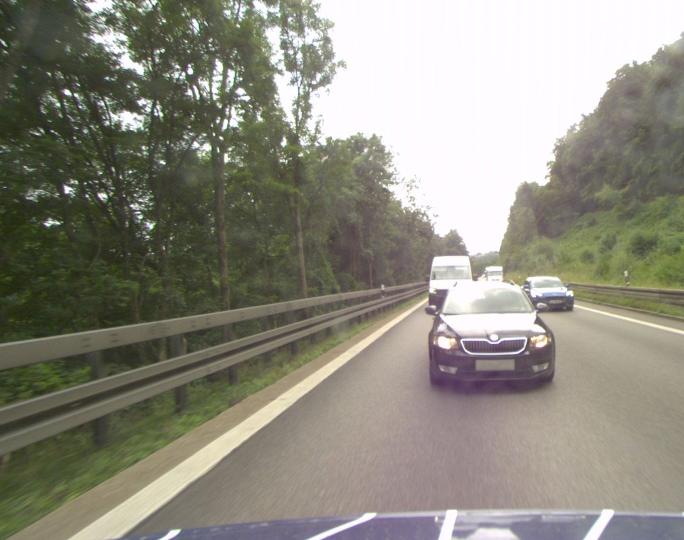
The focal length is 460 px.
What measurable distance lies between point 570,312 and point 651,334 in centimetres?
692

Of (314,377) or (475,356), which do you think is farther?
(314,377)

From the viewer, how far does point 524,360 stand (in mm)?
6845

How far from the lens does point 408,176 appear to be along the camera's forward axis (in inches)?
2190

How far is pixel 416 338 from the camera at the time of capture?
12483 mm

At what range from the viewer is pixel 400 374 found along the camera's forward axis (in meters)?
7.93

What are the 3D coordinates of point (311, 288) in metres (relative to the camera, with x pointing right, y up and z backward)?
(-1.23, -0.97, -25.09)

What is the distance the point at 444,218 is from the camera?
165 feet

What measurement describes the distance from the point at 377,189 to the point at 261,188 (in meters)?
16.8

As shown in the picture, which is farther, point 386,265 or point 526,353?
point 386,265

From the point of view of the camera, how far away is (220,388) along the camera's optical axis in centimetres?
766

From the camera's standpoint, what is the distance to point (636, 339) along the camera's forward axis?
948 centimetres

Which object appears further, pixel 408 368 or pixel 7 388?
pixel 408 368

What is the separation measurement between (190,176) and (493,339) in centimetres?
1344

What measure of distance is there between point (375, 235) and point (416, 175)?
63.5ft

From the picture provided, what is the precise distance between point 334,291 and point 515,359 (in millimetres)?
19584

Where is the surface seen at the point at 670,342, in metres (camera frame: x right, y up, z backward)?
(7.29, -1.60, -8.86)

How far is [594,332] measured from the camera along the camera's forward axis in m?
11.0

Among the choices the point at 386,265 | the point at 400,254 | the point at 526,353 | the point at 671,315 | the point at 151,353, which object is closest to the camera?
the point at 151,353

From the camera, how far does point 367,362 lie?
30.6 feet

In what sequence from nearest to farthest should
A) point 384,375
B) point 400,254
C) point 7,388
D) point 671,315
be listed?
point 7,388 < point 384,375 < point 671,315 < point 400,254

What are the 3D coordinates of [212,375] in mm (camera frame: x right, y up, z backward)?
(-1505, -1337, -6339)

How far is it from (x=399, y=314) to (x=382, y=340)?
8.42 meters
